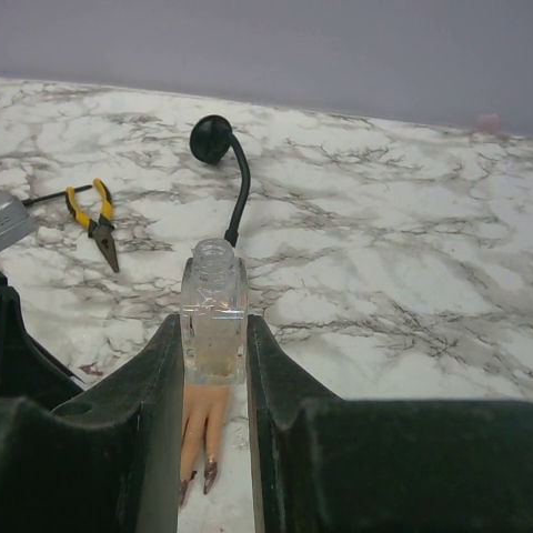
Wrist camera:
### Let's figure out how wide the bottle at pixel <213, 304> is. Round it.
roughly 2 centimetres

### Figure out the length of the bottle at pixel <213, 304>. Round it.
roughly 5 centimetres

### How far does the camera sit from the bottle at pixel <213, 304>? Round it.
roughly 13 centimetres

